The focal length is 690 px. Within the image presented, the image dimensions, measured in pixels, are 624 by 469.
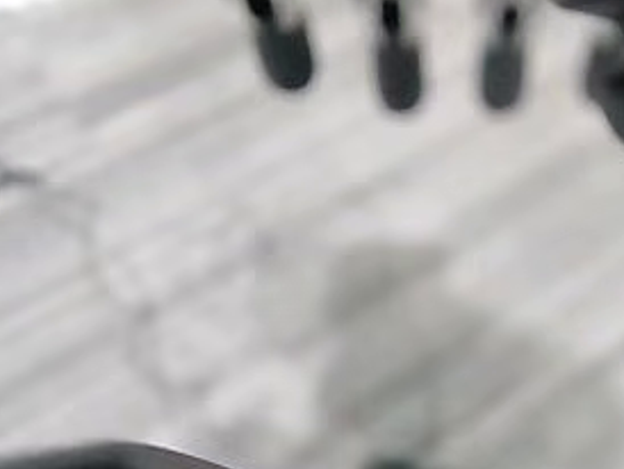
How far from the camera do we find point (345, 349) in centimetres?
55.1

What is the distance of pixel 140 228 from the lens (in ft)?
1.895

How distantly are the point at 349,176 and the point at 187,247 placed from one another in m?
0.144

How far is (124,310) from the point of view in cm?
56.1

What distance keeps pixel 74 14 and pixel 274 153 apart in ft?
0.670

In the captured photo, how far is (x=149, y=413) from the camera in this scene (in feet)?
1.768

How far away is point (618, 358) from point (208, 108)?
40.7 cm

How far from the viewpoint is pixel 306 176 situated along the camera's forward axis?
58.9 cm

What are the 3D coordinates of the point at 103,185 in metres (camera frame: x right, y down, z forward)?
(-0.164, -0.039, 0.586)

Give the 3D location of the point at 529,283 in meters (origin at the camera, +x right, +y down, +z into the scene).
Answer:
(0.186, 0.042, 0.567)

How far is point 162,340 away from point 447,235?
244 millimetres

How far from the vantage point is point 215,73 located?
608 mm

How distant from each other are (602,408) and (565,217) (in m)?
0.167

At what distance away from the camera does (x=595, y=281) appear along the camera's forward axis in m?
0.566

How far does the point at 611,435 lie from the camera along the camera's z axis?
530mm

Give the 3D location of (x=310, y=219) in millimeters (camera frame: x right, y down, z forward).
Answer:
(0, -12, 579)

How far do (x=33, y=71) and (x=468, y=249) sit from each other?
38.8 cm

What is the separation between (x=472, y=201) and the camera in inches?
23.05
